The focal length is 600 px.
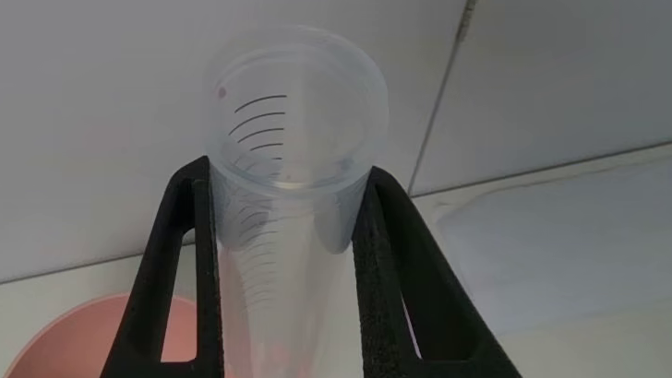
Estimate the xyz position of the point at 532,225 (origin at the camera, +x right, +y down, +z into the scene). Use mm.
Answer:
(137, 26, 456)

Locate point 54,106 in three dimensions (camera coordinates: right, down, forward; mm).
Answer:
(-141, -42, 280)

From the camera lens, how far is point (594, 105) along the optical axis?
0.44 metres

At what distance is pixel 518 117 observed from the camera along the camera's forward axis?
1.388ft

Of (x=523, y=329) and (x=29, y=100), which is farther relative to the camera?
(x=523, y=329)

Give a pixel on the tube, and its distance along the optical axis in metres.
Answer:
(276, 286), 0.124 metres

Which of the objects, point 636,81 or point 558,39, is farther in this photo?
point 636,81

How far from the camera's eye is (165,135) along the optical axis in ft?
1.06

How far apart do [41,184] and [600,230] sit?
15.02 inches

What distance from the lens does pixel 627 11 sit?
0.37m

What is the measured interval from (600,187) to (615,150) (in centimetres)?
4.0

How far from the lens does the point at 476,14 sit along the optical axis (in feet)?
1.08

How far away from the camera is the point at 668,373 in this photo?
40.7cm

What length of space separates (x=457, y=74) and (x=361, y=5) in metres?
0.09

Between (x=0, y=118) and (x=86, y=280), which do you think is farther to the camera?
(x=86, y=280)

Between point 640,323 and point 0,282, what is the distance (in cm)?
43.6

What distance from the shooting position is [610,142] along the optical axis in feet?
1.60

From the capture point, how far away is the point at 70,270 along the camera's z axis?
40.5cm
